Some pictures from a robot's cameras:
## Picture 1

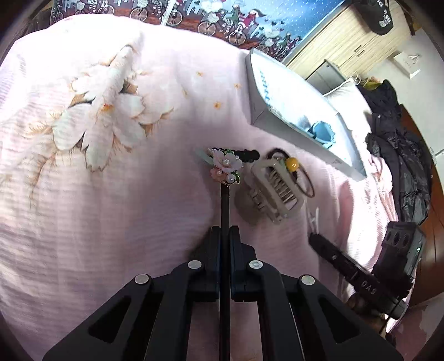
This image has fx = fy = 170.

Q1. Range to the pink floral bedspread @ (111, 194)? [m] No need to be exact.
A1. 0.11 m

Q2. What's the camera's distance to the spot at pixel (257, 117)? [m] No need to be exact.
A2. 0.23 m

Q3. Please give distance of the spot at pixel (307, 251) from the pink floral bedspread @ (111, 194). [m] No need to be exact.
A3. 0.22 m

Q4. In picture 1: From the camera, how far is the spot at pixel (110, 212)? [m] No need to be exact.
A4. 0.11 m

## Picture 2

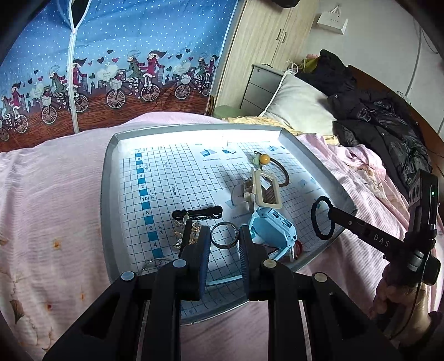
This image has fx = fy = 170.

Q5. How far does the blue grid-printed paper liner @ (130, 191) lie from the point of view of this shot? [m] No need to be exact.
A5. 0.19 m

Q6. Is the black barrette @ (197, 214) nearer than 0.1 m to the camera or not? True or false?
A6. false

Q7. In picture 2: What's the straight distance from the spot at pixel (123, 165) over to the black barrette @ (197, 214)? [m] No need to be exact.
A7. 0.13 m

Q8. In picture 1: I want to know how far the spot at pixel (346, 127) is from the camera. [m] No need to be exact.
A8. 0.41 m

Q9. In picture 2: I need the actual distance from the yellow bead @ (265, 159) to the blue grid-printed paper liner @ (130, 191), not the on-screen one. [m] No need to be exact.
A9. 0.21 m

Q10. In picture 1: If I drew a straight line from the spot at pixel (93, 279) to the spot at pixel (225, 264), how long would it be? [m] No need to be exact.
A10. 0.10 m

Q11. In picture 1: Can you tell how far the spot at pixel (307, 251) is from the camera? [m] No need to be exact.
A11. 0.18 m

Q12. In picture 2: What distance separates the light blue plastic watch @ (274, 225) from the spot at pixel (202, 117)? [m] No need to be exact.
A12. 0.30 m

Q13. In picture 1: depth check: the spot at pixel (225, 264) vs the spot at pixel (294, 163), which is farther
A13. the spot at pixel (294, 163)

